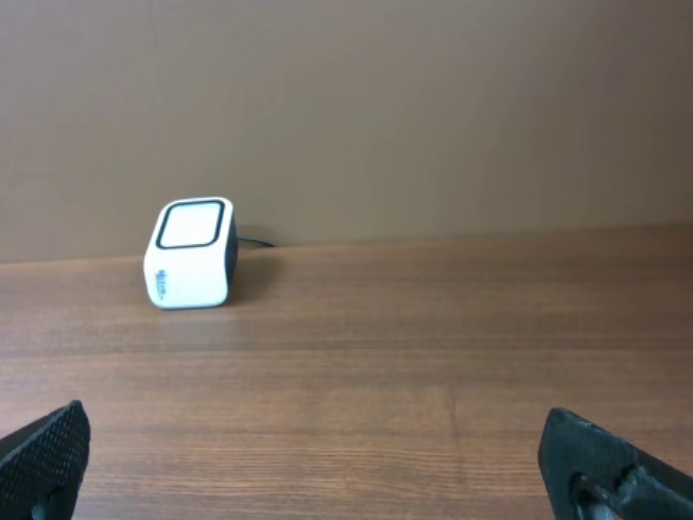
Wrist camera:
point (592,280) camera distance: 51.5 cm
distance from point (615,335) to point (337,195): 34.7 cm
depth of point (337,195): 61.5 cm
